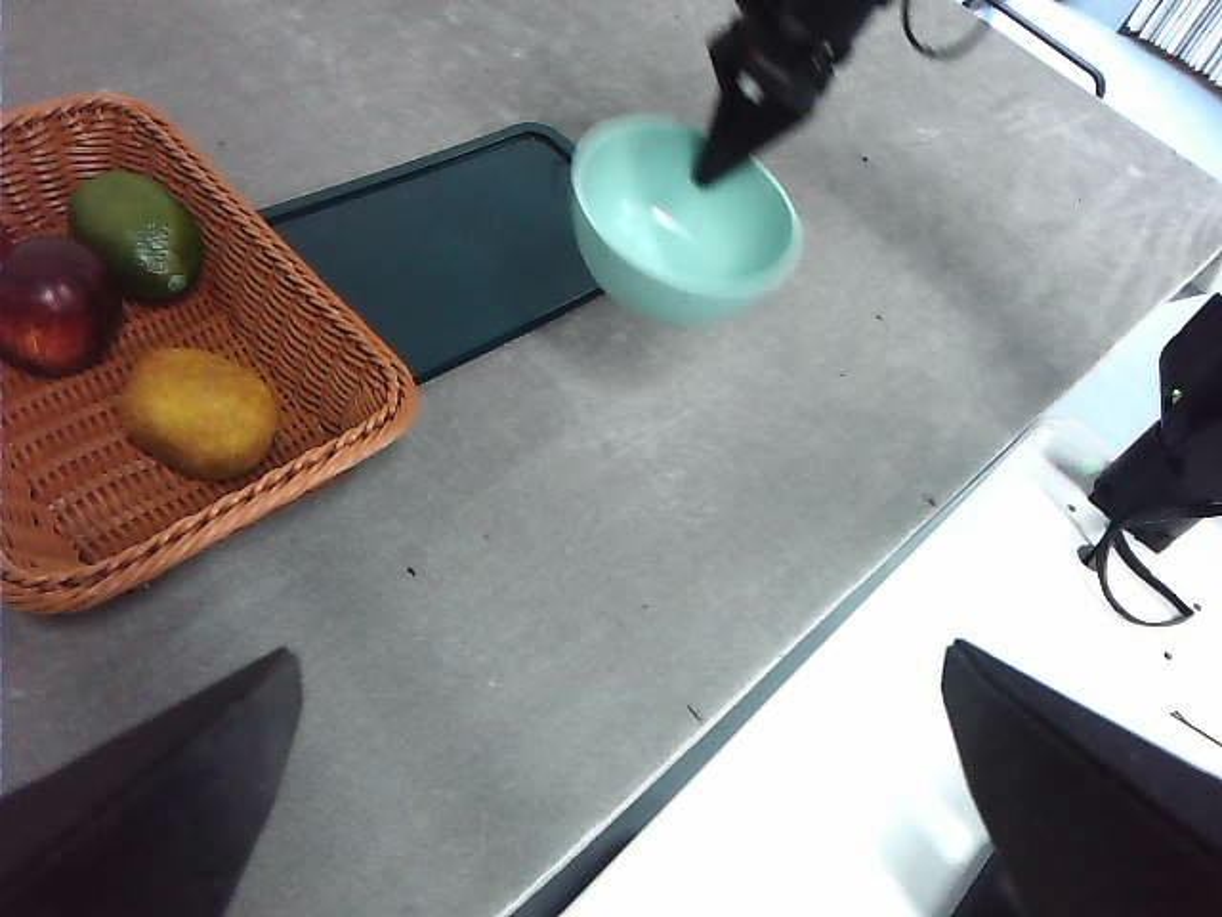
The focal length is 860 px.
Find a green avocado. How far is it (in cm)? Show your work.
Pixel: (138, 235)
Opposite edges: (93, 179), (188, 288)
Size in the image = √((188 - 93)² + (288 - 179)²) = 145 px
Actual size ≈ 7.3 cm
Distance from the camera = focal length × actual size / size in the image = 860 × 7.3 / 145 = 43.3 cm
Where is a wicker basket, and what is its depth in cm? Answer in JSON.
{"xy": [323, 363], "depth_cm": 45.2}
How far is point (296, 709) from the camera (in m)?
0.123
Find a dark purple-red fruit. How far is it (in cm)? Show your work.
Pixel: (48, 300)
Opposite edges: (62, 235), (62, 375)
Size in the image = 375 - 235 = 140 px
Actual size ≈ 6.8 cm
Distance from the camera = focal length × actual size / size in the image = 860 × 6.8 / 140 = 41.8 cm
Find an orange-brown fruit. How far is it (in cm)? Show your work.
Pixel: (195, 409)
Opposite edges: (171, 466), (225, 358)
Size in the image = √((225 - 171)² + (466 - 358)²) = 121 px
Actual size ≈ 5.6 cm
Distance from the camera = focal length × actual size / size in the image = 860 × 5.6 / 121 = 39.8 cm
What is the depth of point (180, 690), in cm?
38.3
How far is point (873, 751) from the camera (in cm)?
44.6
